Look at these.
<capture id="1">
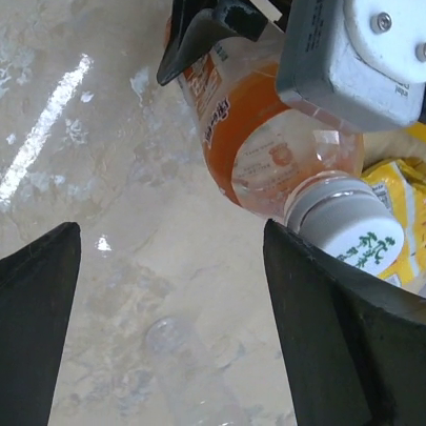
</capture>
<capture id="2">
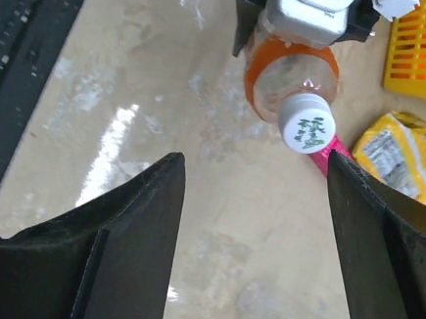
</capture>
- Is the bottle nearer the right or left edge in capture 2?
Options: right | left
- right
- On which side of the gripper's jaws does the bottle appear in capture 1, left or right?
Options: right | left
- right
